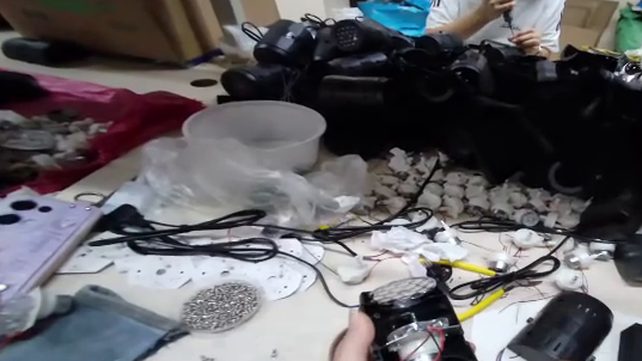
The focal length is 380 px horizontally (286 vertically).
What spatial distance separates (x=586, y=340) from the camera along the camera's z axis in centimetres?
29.1

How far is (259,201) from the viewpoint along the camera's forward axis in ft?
1.661

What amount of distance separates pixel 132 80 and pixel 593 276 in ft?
3.188

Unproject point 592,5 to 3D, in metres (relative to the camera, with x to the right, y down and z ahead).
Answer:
(1.746, -1.598, 2.218)

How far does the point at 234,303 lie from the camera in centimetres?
43.3

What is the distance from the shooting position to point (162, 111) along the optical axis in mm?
724

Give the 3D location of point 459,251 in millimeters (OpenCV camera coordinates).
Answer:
(155, 110, 419)

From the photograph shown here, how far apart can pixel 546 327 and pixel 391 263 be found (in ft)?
0.662

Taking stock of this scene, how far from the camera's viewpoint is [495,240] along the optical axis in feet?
1.463

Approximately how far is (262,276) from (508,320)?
27.4cm

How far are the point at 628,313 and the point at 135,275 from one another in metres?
0.548

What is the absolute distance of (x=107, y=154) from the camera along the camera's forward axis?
675mm

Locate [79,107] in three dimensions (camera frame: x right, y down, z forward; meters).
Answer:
(-0.372, -0.157, 0.875)

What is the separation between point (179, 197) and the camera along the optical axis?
536 mm

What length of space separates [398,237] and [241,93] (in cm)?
48.4

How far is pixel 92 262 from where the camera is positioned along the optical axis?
0.518 metres

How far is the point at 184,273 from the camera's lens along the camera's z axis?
18.90 inches
